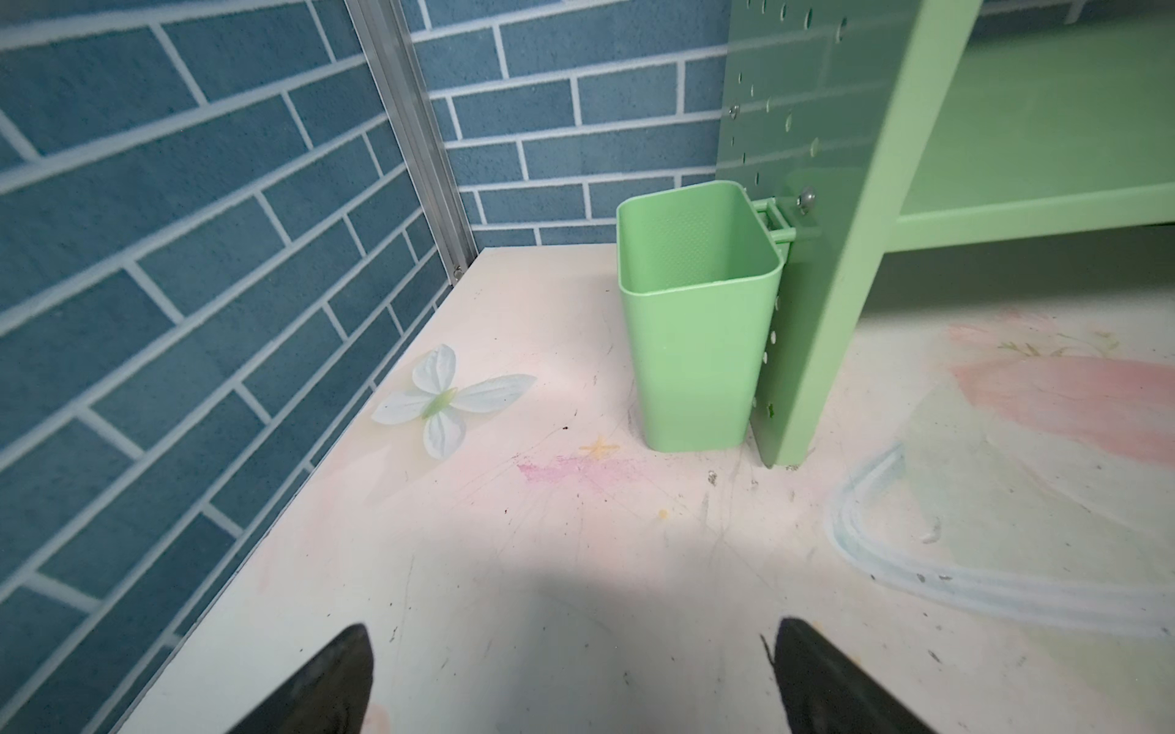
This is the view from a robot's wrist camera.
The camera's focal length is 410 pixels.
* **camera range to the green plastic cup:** 16.4 centimetres
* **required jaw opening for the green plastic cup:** 5.8 centimetres
